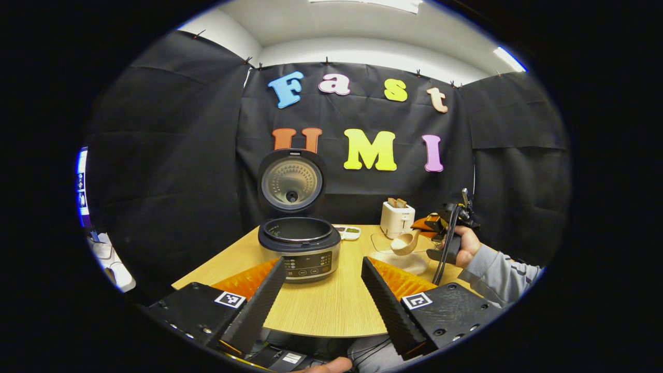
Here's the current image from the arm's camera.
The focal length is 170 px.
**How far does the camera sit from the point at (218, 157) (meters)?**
0.813 m

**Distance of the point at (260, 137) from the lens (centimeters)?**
95.3 cm

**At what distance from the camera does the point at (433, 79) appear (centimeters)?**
83.9 cm

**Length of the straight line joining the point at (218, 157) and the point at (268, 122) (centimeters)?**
41.1 cm

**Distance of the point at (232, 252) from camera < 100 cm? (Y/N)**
Y

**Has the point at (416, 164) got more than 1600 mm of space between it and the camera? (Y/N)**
N

